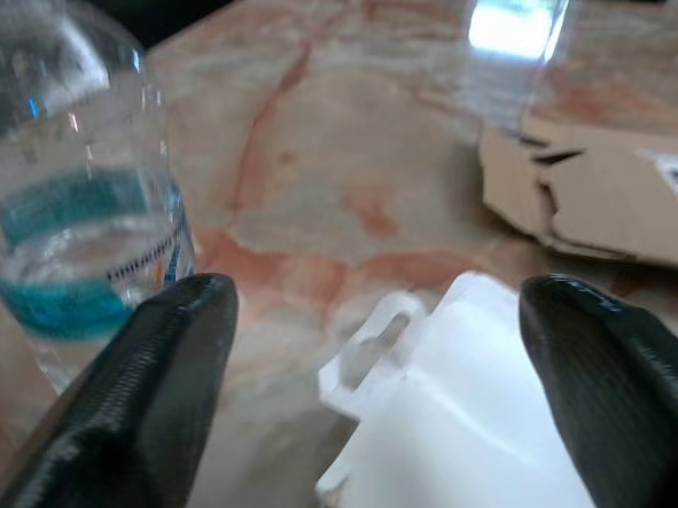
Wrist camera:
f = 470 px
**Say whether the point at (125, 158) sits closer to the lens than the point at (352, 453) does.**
Yes.

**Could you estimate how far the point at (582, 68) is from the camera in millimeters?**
Approx. 452 mm.

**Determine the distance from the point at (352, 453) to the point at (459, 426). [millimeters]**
Approx. 32 mm.

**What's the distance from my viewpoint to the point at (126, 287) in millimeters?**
Approx. 117 mm.

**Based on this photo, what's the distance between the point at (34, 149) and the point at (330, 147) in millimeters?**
Approx. 223 mm.

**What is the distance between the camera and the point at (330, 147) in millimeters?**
Approx. 306 mm.

